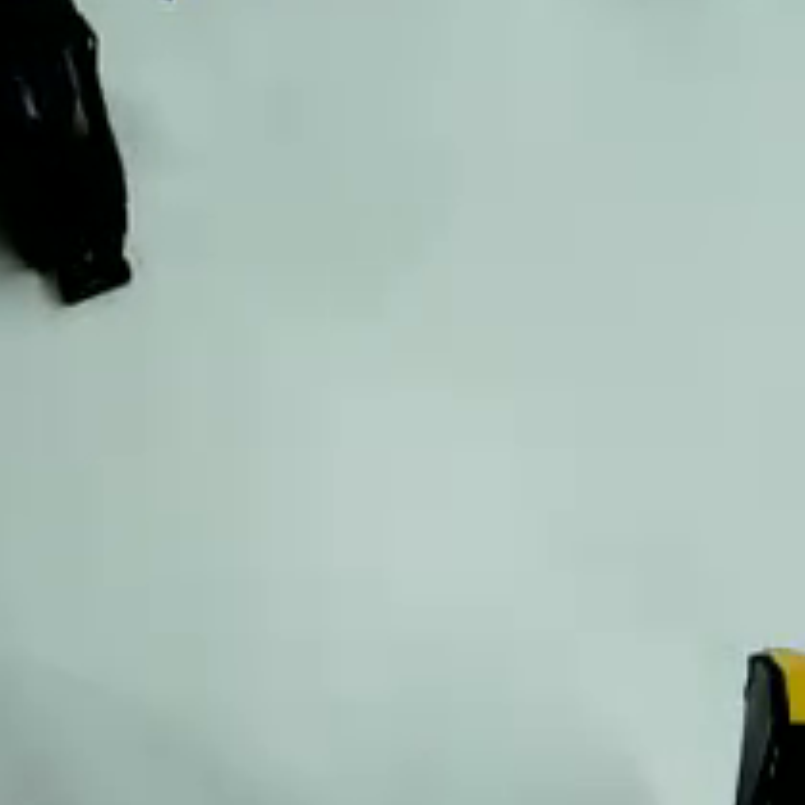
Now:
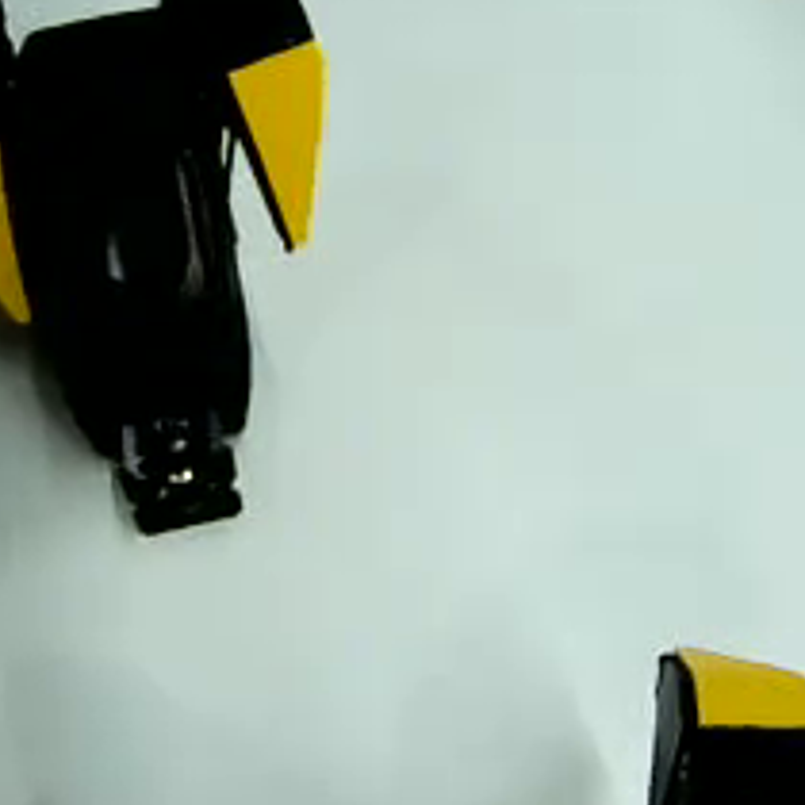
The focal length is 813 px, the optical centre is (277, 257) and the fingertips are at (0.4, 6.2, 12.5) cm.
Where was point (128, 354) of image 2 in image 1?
[44, 184]
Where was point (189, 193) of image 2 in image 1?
[74, 70]
